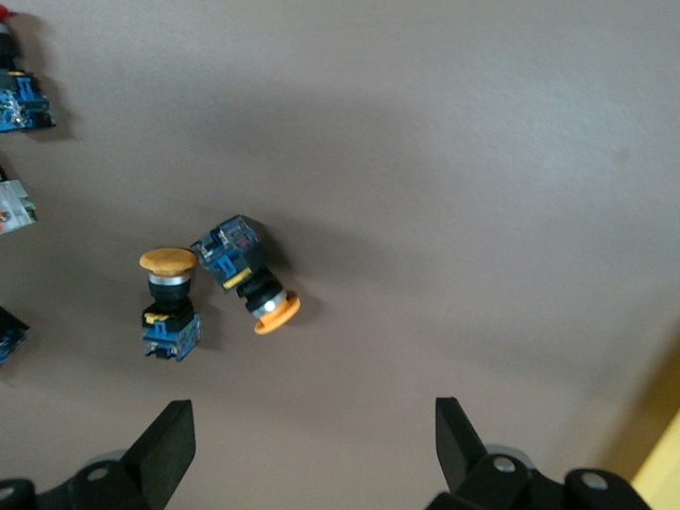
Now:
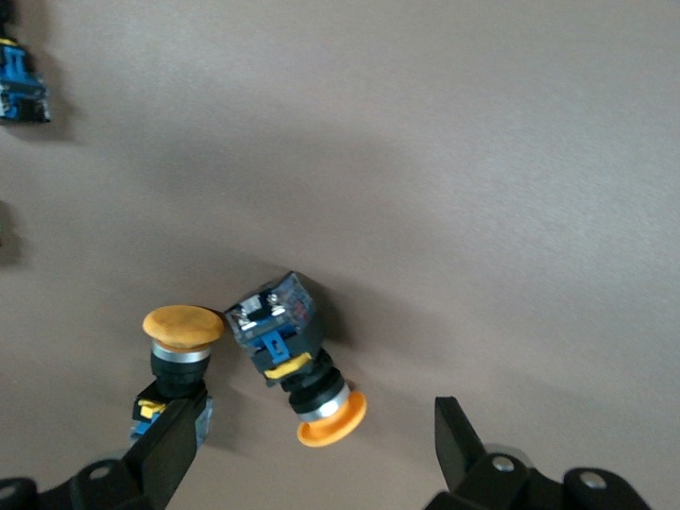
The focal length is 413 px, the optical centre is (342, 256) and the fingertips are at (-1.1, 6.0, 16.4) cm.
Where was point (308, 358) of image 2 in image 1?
[249, 272]
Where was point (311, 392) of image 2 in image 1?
[257, 296]
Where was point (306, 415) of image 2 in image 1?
[256, 312]
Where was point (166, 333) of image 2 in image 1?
[154, 264]
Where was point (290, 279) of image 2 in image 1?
[236, 221]
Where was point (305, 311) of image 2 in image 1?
[248, 242]
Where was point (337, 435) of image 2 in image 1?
[277, 322]
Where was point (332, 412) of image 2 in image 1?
[273, 308]
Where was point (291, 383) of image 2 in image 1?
[242, 290]
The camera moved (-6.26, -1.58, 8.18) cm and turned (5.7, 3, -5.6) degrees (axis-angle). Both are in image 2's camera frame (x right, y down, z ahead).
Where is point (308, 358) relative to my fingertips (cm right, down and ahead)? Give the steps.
Same point in image 1: (249, 272)
Lens distortion: small
Corrected for the turn = (249, 272) rotated by (-5.7, -3, 5.6) degrees = (222, 303)
Shift in x = 222 - 308 = -86 px
Pixels from centre = 222 - 342 = -120 px
Depth = (focal length * move right - pixels from centre * move ahead) / shift = (413 * (-6.26) - (-120) * 8.18) / (-86) = (-2585.38 - (-981.6)) / (-86) = -1603.78 / (-86) = 18.6 cm
Right of the camera = (x - centre x) * depth / focal length = (308 - 342) * 18.6 / 413 = -1.5 cm
Down from the camera = (y - centre y) * depth / focal length = (358 - 256) * 18.6 / 413 = 4.6 cm
Offset = (right, down, depth) - fingertips = (-1.5, 4.6, 18.6) - (-1.1, 6.0, 16.4) = (-0.4, -1.4, 2.2) cm
Between the fingers? no
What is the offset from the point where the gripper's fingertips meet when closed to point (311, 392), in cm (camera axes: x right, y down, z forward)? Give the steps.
Same point in image 1: (257, 296)
Lens distortion: small
Corrected for the turn = (257, 296) rotated by (-5.7, -3, 5.6) degrees = (227, 329)
Shift in x = 227 - 311 = -84 px
Pixels from centre = 227 - 342 = -115 px
Depth = (focal length * move right - pixels from centre * move ahead) / shift = (413 * (-6.26) - (-115) * 8.18) / (-84) = (-2585.38 - (-940.7)) / (-84) = -1644.68 / (-84) = 19.6 cm
Right of the camera = (x - centre x) * depth / focal length = (311 - 342) * 19.6 / 413 = -1.5 cm
Down from the camera = (y - centre y) * depth / focal length = (392 - 256) * 19.6 / 413 = 6.5 cm
Offset = (right, down, depth) - fingertips = (-1.5, 6.5, 19.6) - (-1.1, 6.0, 16.4) = (-0.4, 0.5, 3.2) cm
Between the fingers? no
